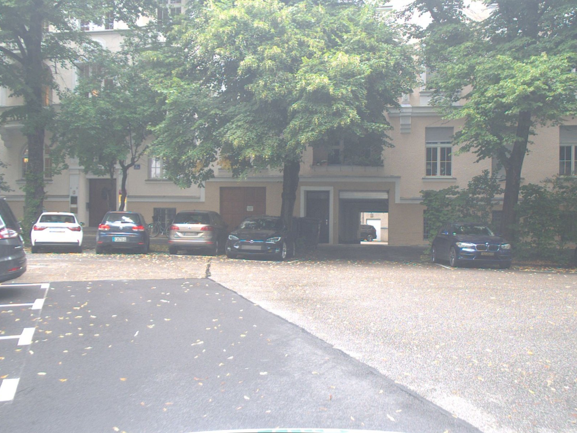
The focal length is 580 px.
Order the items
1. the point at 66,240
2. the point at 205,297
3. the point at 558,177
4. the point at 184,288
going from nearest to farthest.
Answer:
the point at 205,297, the point at 184,288, the point at 66,240, the point at 558,177

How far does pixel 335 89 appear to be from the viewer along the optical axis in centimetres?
1665

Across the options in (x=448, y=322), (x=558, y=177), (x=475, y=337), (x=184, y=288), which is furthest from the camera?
(x=558, y=177)

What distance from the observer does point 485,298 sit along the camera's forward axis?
34.7ft

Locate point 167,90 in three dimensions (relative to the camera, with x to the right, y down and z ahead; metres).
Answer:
(-4.22, -4.16, 20.13)

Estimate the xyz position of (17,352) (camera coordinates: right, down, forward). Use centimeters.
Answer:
(-296, 142, 629)

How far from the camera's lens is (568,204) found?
74.8 ft

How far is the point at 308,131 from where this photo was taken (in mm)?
16716

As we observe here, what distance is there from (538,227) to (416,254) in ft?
15.3

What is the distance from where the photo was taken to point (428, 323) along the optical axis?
813cm

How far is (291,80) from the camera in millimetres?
17362

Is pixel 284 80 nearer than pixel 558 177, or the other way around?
pixel 284 80

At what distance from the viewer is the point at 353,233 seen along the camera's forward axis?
40909mm

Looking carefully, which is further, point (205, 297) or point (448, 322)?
point (205, 297)

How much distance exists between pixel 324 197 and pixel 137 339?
24.9 m

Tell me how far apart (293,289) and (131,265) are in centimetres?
639

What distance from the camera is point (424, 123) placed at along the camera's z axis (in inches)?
1131

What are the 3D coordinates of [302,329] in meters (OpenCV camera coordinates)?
(0.18, 1.38, 7.44)

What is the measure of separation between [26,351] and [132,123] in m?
16.0

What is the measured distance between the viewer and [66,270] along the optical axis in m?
14.3

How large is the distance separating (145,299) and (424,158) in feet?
90.5

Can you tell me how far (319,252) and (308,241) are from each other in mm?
1052

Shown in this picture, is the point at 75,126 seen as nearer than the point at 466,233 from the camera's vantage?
No
